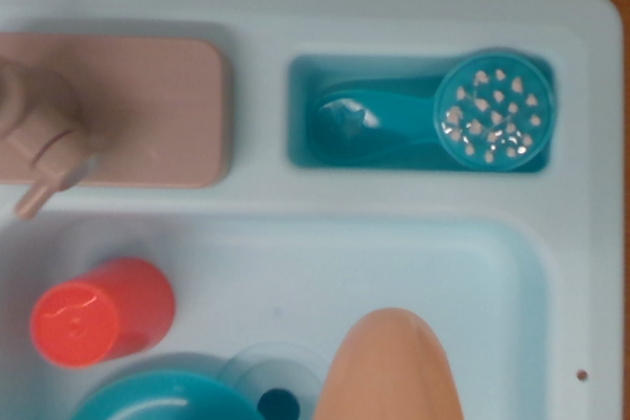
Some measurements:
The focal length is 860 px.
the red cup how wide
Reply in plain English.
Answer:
The physical width of the red cup comes out to 1.3 inches.
